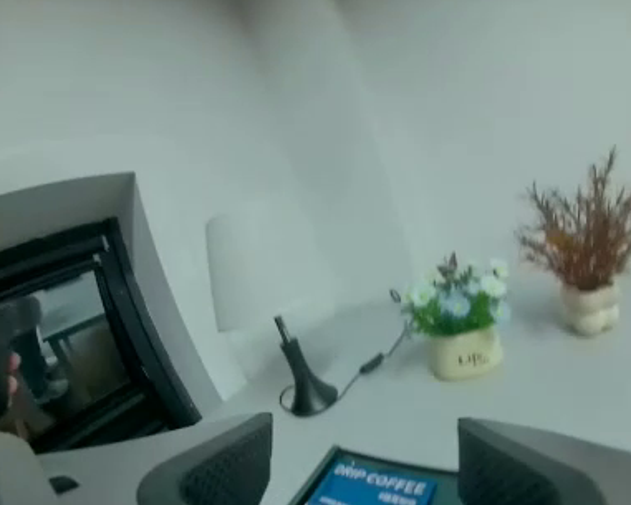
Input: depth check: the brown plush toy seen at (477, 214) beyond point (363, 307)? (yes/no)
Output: This image doesn't seem to have a brown plush toy in it.
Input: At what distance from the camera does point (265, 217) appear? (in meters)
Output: Approximately 0.381 metres.
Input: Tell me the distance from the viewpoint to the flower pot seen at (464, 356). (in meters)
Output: The flower pot seen at (464, 356) sits about 0.307 metres away.
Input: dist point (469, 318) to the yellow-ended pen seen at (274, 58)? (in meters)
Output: I can't tell, because I don't see any yellow-ended pen.
